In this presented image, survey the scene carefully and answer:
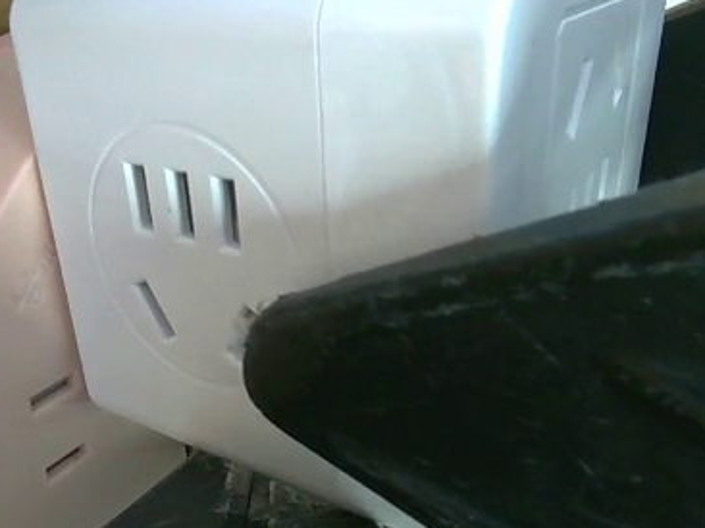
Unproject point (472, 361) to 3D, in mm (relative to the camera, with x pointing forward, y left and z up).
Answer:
(56, -9, -7)

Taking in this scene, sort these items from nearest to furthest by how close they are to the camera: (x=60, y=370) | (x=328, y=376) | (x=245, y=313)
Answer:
(x=328, y=376), (x=245, y=313), (x=60, y=370)

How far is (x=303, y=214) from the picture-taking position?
0.255ft

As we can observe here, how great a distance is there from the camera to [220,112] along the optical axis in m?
0.078

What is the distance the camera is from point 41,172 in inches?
3.78

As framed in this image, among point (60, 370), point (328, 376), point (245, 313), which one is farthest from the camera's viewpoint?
point (60, 370)

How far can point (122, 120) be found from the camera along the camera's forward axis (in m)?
0.086

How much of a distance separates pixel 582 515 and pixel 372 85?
1.59 inches

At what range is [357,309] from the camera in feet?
0.200

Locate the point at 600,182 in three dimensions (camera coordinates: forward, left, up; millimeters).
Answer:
(95, -30, 10)

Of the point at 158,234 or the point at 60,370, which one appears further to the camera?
the point at 60,370

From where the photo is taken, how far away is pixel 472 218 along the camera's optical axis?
2.75 inches

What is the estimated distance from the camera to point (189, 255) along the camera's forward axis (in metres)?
0.088

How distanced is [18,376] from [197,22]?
0.058 meters

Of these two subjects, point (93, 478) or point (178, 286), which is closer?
point (178, 286)

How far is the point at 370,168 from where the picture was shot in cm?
7.3

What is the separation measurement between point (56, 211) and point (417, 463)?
0.200 feet

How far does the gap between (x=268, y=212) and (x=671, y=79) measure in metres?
0.064

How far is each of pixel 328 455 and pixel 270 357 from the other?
1.1cm

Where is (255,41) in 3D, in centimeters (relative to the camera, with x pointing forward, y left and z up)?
(7.4, 0.9, 2.1)

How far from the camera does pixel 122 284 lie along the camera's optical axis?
0.096 m

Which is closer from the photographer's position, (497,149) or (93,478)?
(497,149)

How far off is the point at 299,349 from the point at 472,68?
0.028 meters
